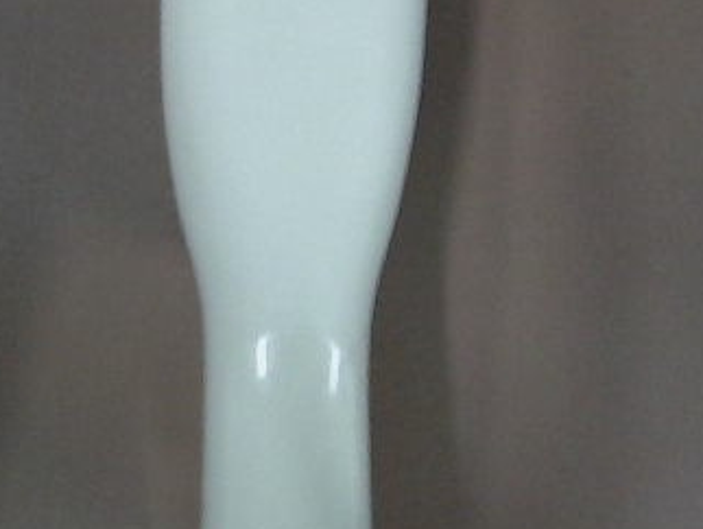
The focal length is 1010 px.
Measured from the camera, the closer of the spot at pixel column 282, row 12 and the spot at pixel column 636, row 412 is the spot at pixel column 282, row 12.
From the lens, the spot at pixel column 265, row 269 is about 14.3 cm away.
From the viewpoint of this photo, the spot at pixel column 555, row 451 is 21.1 cm away.
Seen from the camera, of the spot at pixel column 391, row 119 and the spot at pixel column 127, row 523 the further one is the spot at pixel column 127, row 523.
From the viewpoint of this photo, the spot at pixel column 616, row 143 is 20.9 cm away.
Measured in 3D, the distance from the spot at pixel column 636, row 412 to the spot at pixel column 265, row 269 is 10.2 cm.
